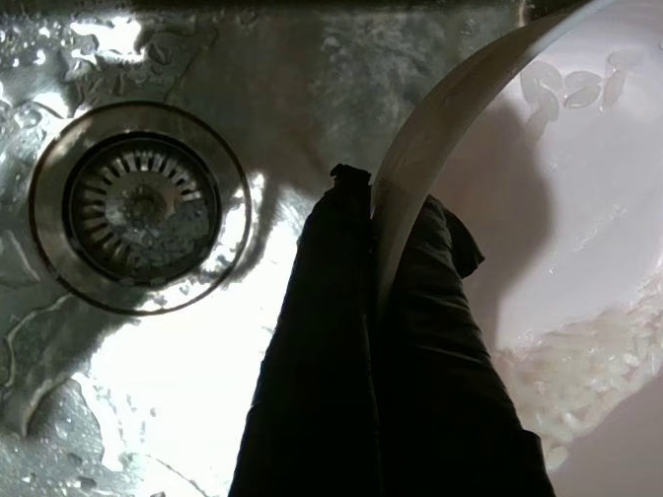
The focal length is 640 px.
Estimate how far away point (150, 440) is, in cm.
36.4
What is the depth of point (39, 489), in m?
0.355
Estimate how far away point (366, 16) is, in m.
0.342
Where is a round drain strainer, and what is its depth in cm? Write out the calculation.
Position in the image: (140, 210)
Edge pixels: (32, 215), (248, 200)
Apparent size = sqrt((248 - 32)**2 + (215 - 200)**2) = 217 px
Real size ~ 11.2 cm
Distance from the camera = focal length * real size / apparent size = 640 * 11.2 / 217 = 33.0 cm
